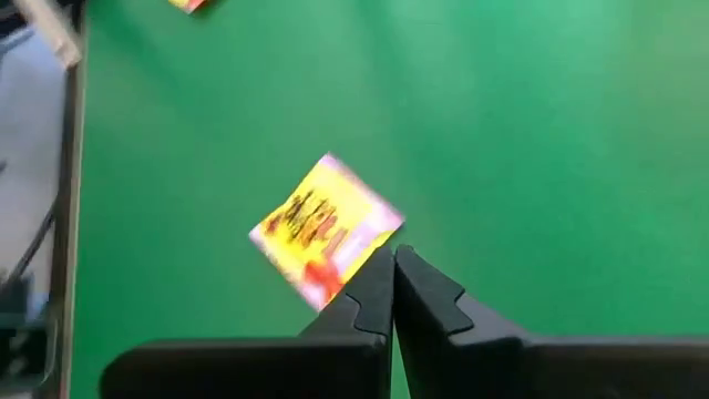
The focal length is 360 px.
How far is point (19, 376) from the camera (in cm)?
23.9
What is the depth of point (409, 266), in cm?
8.7
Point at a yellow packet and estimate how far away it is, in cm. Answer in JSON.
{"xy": [318, 236], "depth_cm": 25.1}
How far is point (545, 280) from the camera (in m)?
0.213
